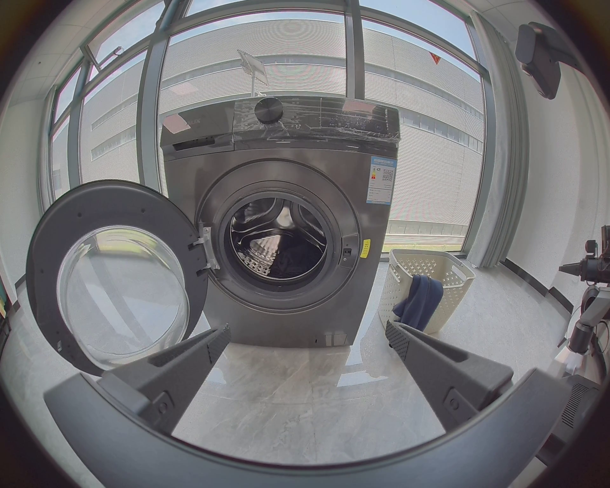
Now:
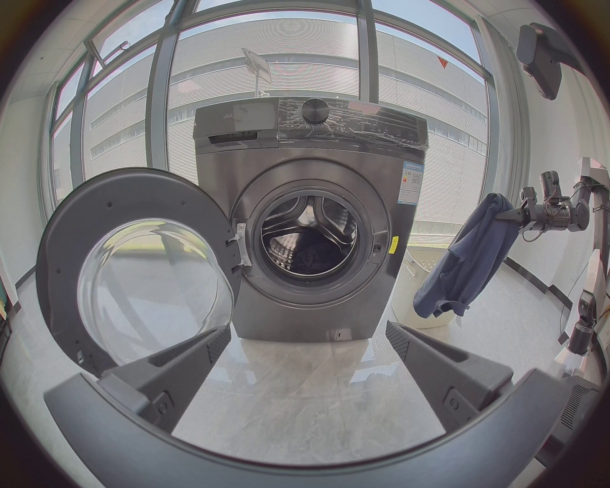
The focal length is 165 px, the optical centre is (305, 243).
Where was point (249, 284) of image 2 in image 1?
[218, 287]
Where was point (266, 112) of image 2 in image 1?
[223, 116]
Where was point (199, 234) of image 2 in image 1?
[159, 239]
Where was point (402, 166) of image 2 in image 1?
[370, 161]
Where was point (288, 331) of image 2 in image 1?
[264, 335]
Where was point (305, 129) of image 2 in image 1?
[259, 130]
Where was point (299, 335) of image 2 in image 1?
[275, 340]
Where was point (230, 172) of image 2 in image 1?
[193, 177]
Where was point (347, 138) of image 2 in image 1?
[304, 135]
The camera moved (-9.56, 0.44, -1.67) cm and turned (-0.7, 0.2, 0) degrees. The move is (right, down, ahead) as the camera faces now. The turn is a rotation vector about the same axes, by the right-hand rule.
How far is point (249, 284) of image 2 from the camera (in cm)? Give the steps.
In image 1: (218, 287)
Lens distortion: too large to triangulate
Depth by eye ≈ 49.1 cm
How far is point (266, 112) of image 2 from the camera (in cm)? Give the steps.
In image 1: (223, 116)
Lens distortion: too large to triangulate
Depth by eye ≈ 29.5 cm
